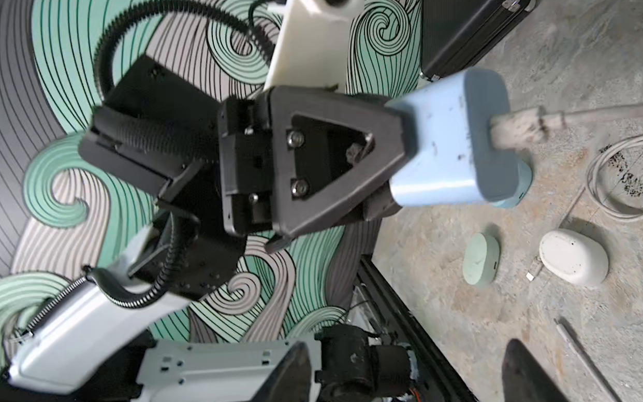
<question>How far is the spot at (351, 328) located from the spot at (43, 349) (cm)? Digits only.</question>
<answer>31.6</answer>
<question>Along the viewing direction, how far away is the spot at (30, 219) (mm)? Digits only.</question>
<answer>704</answer>
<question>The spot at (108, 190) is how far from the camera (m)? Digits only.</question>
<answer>0.707</answer>
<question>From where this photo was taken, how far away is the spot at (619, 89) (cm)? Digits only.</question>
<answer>27.0</answer>
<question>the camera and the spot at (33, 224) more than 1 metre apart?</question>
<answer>no</answer>
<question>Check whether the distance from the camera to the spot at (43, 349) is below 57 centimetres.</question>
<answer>yes</answer>
